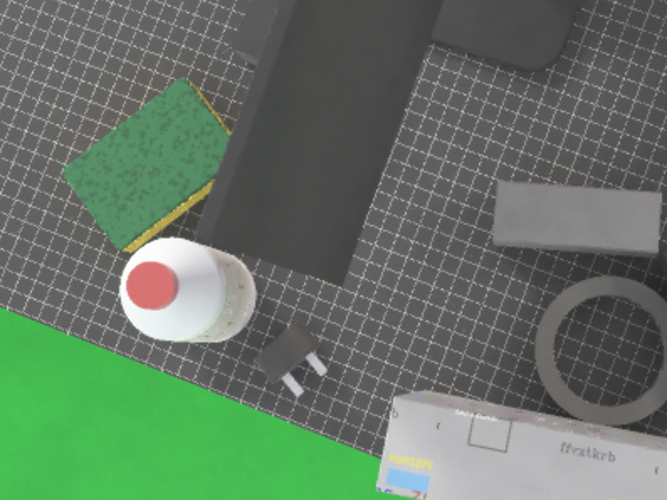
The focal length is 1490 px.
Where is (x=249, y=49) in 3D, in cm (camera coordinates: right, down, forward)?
(-5.8, -13.9, 103.4)

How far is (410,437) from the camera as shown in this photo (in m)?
0.85

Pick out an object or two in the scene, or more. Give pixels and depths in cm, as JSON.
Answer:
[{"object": "block", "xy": [577, 218], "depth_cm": 99.9}, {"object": "box", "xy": [647, 490], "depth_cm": 83.1}, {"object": "sponge", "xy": [152, 165], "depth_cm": 106.1}]

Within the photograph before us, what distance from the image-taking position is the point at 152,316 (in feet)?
3.11

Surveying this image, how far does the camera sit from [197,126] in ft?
3.47

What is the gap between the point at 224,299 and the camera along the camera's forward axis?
0.98m

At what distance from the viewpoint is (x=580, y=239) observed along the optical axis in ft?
3.27

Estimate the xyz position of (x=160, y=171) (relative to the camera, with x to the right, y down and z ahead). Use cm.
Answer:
(-12.2, -5.5, 105.9)

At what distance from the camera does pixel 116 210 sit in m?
1.06

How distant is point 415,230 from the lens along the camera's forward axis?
1059 millimetres

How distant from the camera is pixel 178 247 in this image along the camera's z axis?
96.1 centimetres
